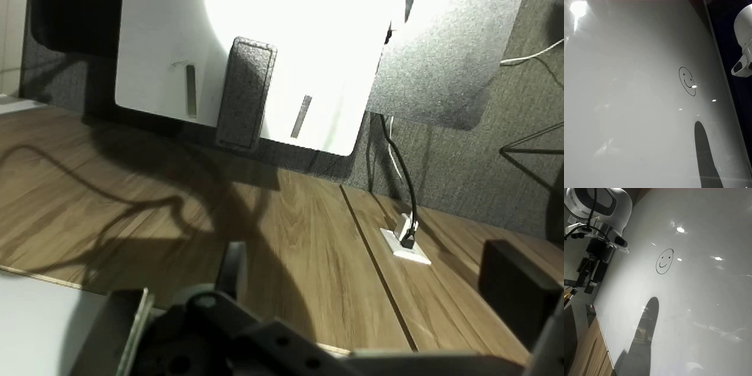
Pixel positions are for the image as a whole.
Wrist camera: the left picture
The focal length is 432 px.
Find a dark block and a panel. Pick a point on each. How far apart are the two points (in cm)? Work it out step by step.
Dark block: at (246, 94), depth ≈ 48.0 cm
Panel: at (319, 259), depth ≈ 75.2 cm
Gap in the image plane ≈ 23.5 cm
Depth gap = 75.2 − 48.0 = 27.2 cm
Straight-line distance = √(gap in the image plane² + depth gap²) = √(23.5² + 27.2²) = 35.9 cm
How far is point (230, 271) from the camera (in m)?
0.130
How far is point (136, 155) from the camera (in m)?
1.035
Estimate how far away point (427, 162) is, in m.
1.283
